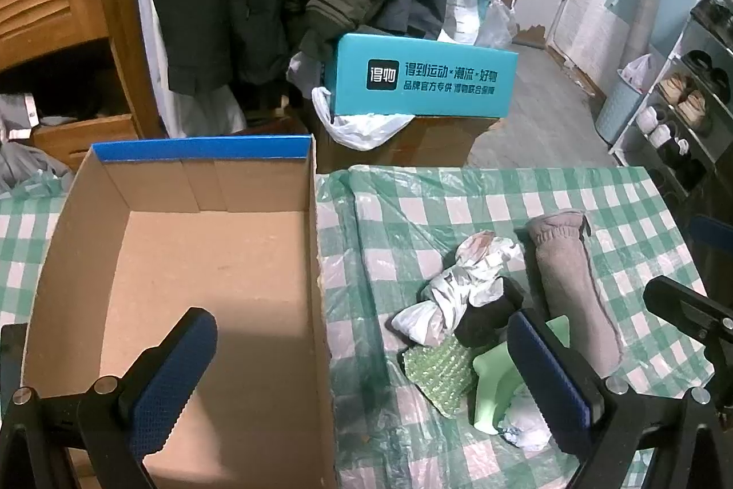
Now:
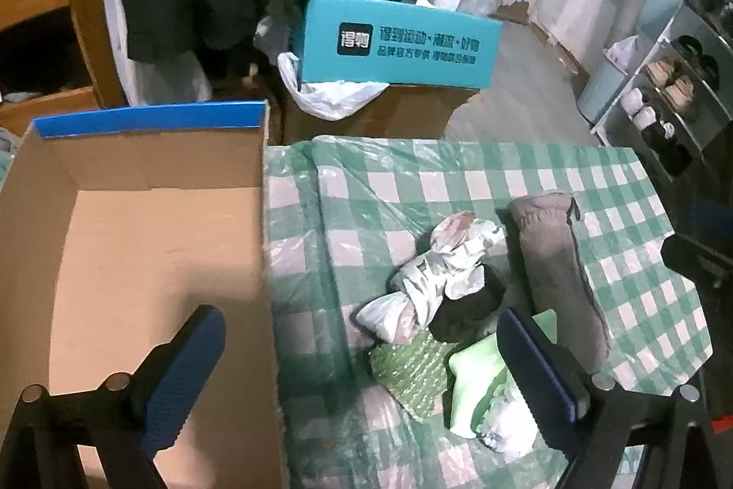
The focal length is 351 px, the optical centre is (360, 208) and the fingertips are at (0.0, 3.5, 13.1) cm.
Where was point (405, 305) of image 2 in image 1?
[434, 311]
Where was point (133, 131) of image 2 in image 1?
[189, 159]
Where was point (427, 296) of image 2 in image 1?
[453, 303]
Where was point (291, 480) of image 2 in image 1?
[330, 472]
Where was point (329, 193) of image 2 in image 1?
[365, 216]
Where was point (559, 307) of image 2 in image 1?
[573, 316]
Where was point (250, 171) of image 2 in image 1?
[296, 197]
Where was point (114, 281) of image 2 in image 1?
[166, 294]
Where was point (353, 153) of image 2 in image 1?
[386, 181]
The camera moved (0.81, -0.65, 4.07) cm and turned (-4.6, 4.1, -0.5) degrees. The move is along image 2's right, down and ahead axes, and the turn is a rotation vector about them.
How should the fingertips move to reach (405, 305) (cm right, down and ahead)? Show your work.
Same point in image 1: (434, 311)
Lens distortion: too large to triangulate
Depth ≈ 24.2 cm
Right of the camera ≈ 3.2 cm
Down from the camera ≈ 6.9 cm
From the fingertips = (right, down, depth) - fingertips = (3.2, 6.9, 24.2) - (0.0, 3.5, 13.1) = (3.2, 3.4, 11.1) cm
Between the fingers? no
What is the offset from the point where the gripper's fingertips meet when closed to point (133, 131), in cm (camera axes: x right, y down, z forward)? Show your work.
Same point in image 1: (189, 159)
Lens distortion: too large to triangulate
Depth ≈ 23.6 cm
Right of the camera ≈ -18.3 cm
Down from the camera ≈ -6.2 cm
From the fingertips = (right, down, depth) - fingertips = (-18.3, -6.2, 23.6) - (0.0, 3.5, 13.1) = (-18.3, -9.7, 10.5) cm
Between the fingers? no
